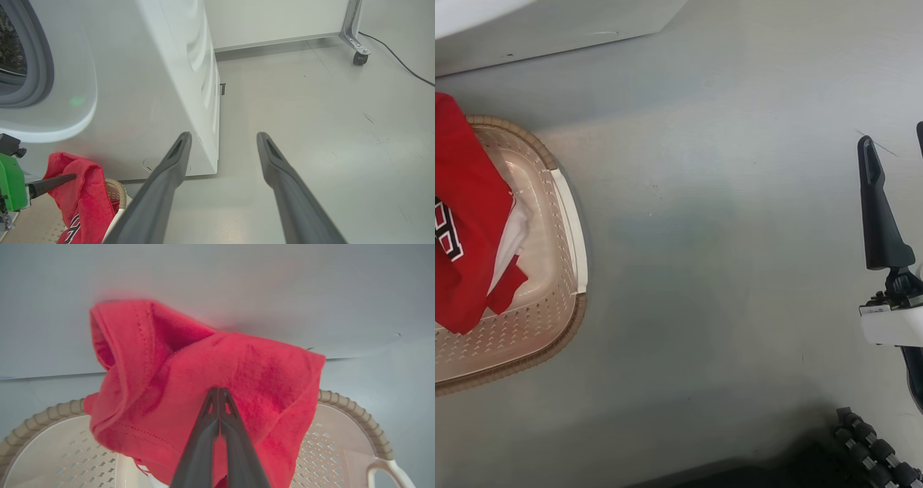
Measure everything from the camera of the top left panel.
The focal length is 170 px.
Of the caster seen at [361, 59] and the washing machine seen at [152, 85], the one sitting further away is the caster.
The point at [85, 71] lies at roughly 23 cm from the camera.
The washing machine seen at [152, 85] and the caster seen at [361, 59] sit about 84 cm from each other.
